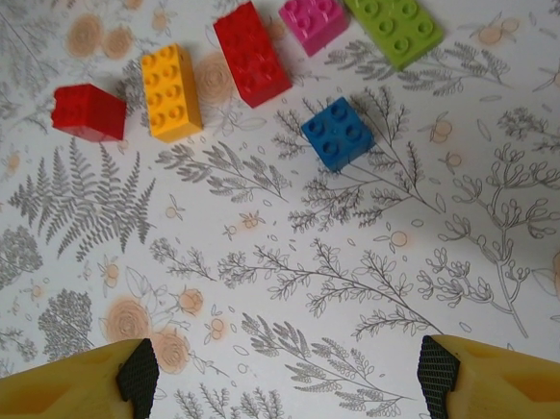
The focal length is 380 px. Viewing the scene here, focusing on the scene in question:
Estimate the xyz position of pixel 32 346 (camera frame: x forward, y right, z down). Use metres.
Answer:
(0.305, -0.203, 0.112)

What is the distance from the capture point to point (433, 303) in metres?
0.208

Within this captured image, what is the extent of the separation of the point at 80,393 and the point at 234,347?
18.8cm

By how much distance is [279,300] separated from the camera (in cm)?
23.9

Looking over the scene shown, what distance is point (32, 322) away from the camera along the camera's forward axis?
1.013 ft

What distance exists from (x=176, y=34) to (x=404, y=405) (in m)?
0.303

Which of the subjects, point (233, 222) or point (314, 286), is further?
point (233, 222)

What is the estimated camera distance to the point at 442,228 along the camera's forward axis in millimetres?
211

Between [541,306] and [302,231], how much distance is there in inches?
5.32

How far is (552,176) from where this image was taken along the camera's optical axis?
196 mm

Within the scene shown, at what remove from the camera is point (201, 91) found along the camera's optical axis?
0.918 ft

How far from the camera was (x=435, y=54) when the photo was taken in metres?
0.225

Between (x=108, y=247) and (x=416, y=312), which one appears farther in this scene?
(x=108, y=247)

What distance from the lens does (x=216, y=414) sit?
24.3 cm

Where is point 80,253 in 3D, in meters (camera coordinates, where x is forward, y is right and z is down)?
(0.300, -0.160, 0.035)

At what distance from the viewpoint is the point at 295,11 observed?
23.6cm

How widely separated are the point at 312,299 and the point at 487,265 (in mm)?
101

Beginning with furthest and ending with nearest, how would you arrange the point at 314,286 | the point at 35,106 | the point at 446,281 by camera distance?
the point at 35,106
the point at 314,286
the point at 446,281

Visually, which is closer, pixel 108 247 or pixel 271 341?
pixel 271 341

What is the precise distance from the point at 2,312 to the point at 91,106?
0.200m

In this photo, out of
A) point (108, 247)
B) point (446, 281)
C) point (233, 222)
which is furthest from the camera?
point (108, 247)

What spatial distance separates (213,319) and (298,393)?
0.073m

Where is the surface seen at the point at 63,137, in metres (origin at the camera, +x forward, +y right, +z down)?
(0.323, -0.186, -0.062)
